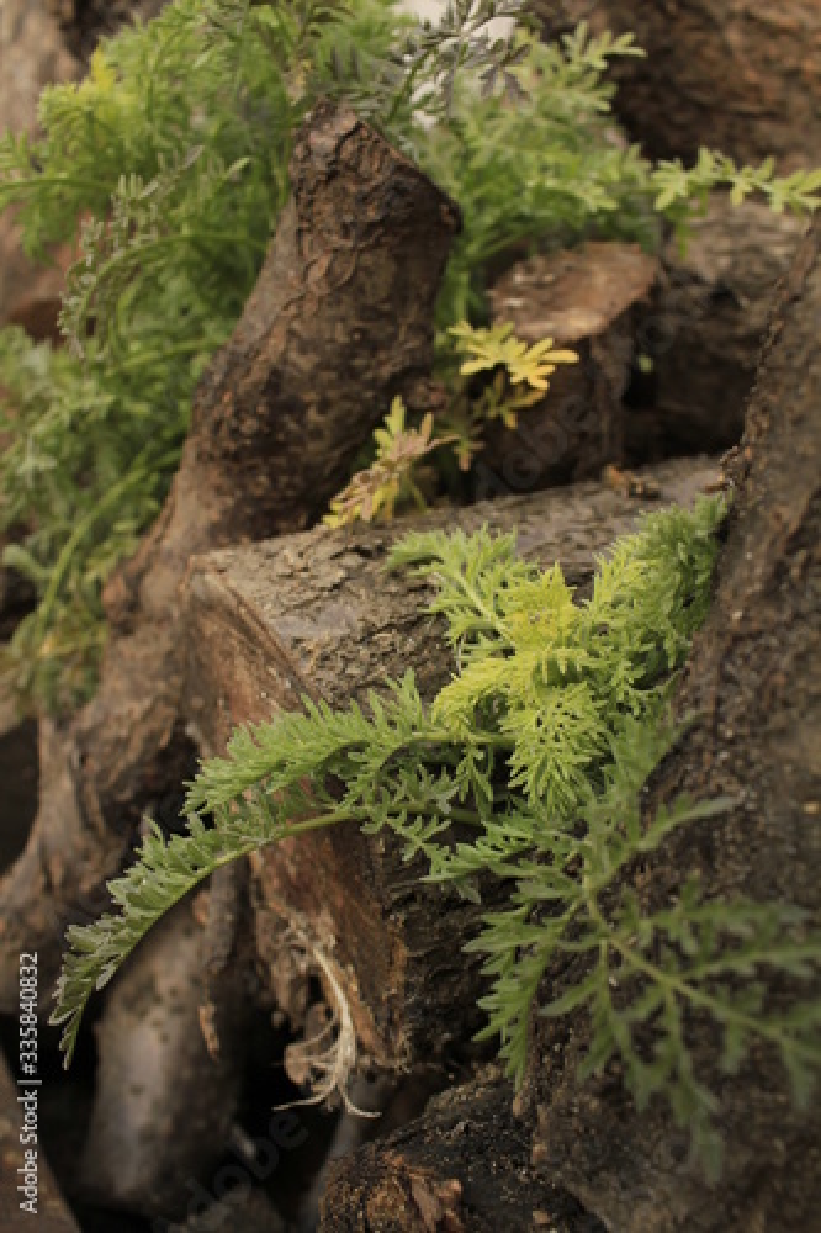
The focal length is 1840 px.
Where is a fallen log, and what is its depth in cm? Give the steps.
Pixel: (339, 662)
Endpoints: (304, 1076), (393, 528)
Span in the image = √((393 - 304)² + (1076 - 528)²) = 555 px
Actual span ≈ 18.0 cm
Distance from the camera = focal length × actual span / span in the image = 1840 × 18.0 / 555 = 59.7 cm
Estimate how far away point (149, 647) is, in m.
0.721
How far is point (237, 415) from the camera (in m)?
0.665
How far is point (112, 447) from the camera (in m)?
0.766
